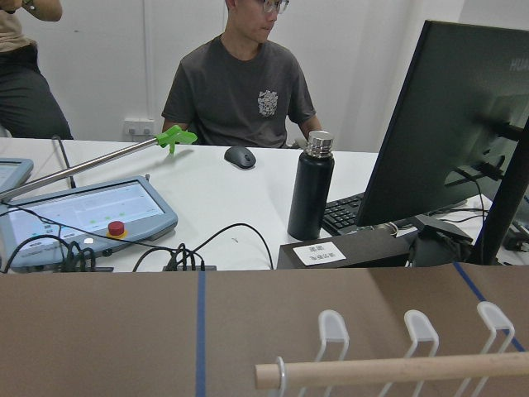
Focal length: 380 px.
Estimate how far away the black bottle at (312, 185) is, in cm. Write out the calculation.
Physical span: about 6.4 cm
Opposite edges: (295, 182), (328, 188)
Span in pixels = sqrt((328 - 295)^2 + (188 - 182)^2) = 34 px
Distance from the camera = focal length * physical span / span in pixels = 380 * 6.4 / 34 = 71.5 cm
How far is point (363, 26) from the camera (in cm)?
226.5
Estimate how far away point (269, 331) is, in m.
0.459
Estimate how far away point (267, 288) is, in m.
0.523
